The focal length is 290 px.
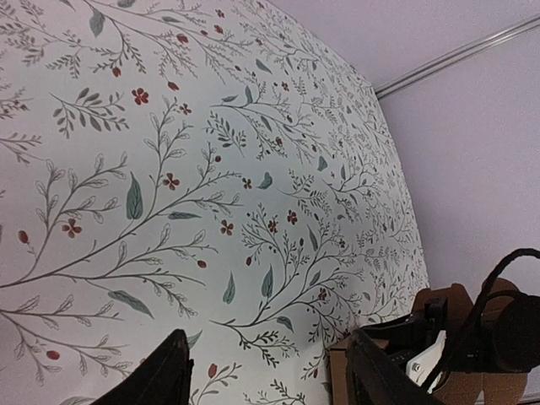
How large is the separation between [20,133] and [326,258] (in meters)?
0.33

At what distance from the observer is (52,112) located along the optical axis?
15.8cm

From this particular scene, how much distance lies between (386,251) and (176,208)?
0.40 meters

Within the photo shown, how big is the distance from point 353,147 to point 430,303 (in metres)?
0.33

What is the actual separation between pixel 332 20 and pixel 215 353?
649 millimetres

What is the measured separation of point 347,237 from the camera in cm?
39.3

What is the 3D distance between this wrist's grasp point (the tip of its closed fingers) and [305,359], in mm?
207

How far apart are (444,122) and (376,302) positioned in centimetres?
60.1

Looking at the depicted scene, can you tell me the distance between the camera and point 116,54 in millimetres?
208

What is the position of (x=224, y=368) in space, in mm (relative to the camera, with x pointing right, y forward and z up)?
(-34, 198, -134)

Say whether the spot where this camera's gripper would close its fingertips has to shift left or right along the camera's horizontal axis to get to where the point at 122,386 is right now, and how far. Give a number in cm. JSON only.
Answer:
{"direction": "left", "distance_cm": 3.7}

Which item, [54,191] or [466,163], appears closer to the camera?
[54,191]

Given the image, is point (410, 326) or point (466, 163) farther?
point (466, 163)

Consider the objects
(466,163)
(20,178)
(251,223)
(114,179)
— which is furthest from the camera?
(466,163)

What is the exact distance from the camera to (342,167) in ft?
1.48

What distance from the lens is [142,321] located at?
6.58 inches

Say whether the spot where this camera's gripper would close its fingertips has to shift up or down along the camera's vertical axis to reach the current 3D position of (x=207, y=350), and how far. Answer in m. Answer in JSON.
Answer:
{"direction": "down", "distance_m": 0.063}

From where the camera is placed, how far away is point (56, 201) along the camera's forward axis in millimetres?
149

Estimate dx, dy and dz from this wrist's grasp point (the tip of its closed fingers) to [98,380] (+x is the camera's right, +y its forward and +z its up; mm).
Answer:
(-104, 38, -60)

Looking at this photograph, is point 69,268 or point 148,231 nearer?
point 69,268

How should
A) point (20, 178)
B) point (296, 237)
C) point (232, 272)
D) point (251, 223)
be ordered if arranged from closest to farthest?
point (20, 178) → point (232, 272) → point (251, 223) → point (296, 237)

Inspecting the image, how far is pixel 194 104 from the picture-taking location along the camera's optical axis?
25.9cm

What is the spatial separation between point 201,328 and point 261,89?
0.28 metres

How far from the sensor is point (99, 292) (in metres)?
0.15

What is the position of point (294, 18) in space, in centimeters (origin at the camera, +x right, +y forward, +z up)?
(5.8, 52.9, 38.1)

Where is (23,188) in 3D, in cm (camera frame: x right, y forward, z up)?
(-15.1, 13.4, 0.6)

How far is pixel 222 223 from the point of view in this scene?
0.799ft
